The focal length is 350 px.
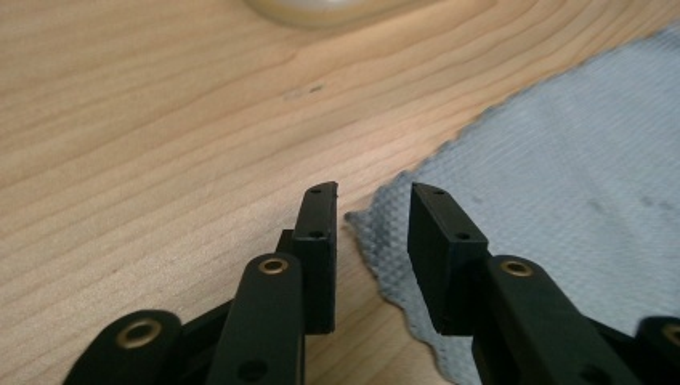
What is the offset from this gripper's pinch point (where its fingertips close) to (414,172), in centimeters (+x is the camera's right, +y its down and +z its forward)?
(1.9, -1.5, 1.9)

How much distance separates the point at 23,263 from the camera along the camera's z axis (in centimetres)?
9.8

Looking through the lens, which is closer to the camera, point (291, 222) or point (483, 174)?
point (291, 222)

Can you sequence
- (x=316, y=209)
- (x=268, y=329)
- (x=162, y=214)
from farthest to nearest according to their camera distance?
(x=162, y=214), (x=316, y=209), (x=268, y=329)

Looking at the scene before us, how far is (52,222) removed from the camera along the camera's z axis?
104 mm

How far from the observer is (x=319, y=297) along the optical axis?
0.076 m

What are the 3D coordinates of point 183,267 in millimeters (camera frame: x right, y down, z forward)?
(-47, 22, 104)

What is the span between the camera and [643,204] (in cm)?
14.2

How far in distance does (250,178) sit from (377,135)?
52mm

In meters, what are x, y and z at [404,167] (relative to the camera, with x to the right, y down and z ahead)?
(0.025, -0.010, 0.133)

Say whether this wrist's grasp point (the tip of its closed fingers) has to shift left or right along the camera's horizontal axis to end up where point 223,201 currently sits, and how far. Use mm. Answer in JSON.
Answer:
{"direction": "left", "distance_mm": 48}

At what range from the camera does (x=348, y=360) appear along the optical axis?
98 mm

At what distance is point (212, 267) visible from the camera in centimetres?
10.5

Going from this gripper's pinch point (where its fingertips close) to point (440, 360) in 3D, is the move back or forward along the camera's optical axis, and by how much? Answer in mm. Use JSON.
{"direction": "back", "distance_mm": 18}

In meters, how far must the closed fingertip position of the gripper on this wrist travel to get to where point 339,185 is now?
0.019

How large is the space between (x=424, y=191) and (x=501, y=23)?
0.148 meters

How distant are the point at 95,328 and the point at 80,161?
0.056 metres

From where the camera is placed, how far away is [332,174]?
12.7cm

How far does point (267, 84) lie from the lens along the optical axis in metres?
0.143

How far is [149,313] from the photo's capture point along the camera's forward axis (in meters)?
0.059

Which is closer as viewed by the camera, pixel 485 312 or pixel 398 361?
pixel 485 312

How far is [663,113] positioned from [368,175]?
15.8cm

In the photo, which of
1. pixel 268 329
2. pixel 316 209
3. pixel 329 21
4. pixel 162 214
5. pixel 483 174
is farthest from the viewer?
pixel 329 21

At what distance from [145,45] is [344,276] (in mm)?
124

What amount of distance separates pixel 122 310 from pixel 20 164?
0.202 feet

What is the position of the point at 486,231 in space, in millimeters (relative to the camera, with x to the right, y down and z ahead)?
(53, 14, 125)

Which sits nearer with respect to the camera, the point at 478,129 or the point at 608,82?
the point at 478,129
